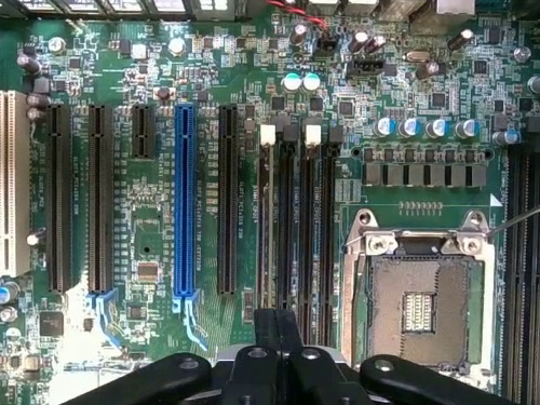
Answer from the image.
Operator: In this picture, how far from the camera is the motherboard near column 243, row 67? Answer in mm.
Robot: Approx. 206 millimeters
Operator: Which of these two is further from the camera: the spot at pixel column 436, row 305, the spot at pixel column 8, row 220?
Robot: The spot at pixel column 436, row 305
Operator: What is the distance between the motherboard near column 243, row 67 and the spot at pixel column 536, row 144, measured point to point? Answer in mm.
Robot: Approx. 142 millimeters
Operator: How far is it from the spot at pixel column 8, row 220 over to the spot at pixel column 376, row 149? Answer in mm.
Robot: Approx. 178 millimeters
